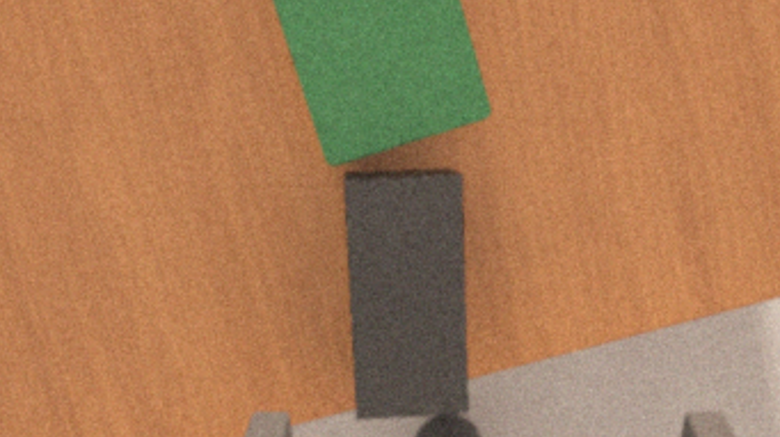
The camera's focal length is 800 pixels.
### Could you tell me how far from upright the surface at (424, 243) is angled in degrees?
90°

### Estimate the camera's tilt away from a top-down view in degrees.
8°

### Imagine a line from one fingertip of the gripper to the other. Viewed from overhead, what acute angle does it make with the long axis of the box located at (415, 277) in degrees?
88°

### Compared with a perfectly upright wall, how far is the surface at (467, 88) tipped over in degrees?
90°

